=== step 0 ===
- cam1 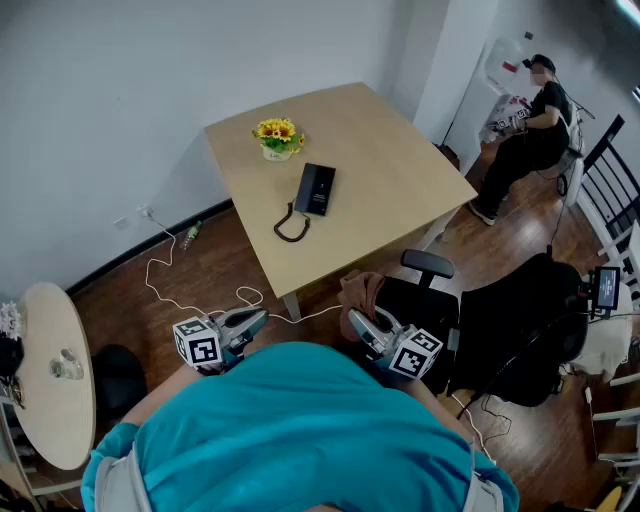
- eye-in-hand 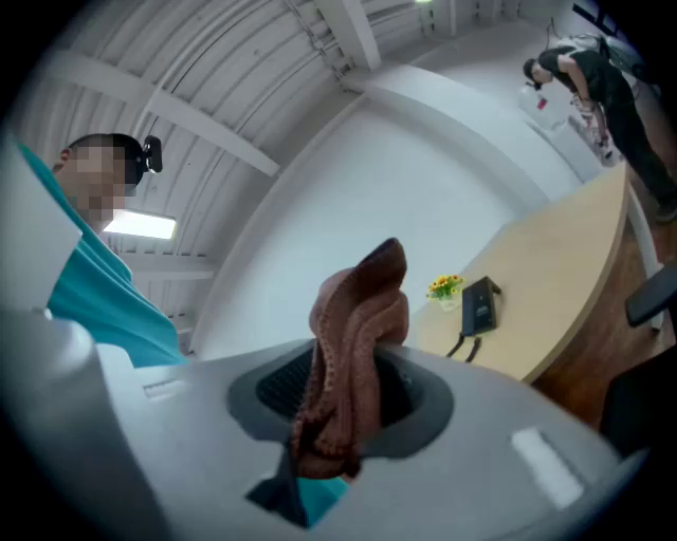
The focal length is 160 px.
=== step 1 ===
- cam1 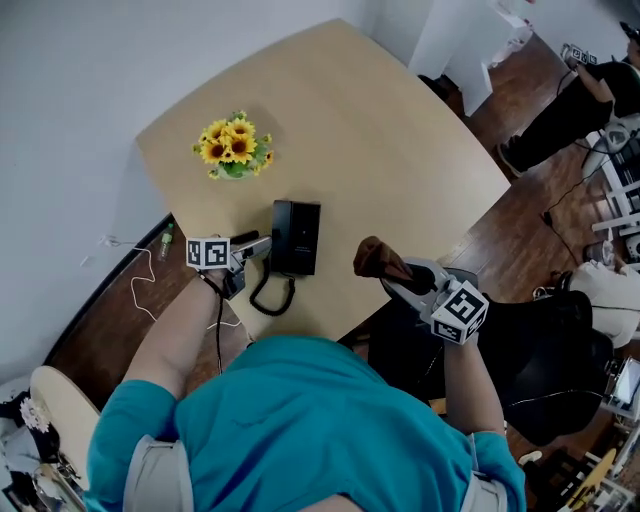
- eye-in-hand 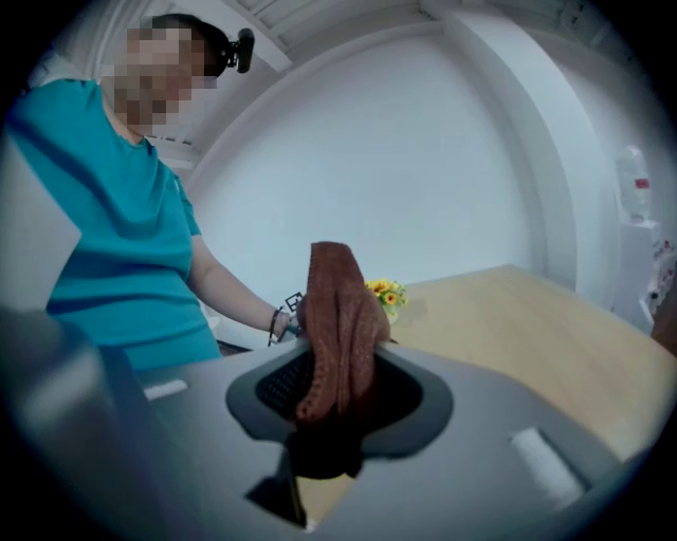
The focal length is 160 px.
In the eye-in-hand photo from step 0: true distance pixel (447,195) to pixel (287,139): 6 ft
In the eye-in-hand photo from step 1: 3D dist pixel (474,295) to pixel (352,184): 3 ft
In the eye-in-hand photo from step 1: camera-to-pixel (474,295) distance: 2 ft
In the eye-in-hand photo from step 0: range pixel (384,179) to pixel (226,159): 5 ft
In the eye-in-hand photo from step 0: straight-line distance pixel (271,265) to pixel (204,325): 7 ft
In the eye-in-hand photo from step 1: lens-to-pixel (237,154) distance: 4 ft
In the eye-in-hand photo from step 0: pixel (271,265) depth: 5 ft
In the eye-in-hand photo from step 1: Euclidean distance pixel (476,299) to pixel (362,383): 2 ft
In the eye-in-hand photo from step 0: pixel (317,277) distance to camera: 5 ft
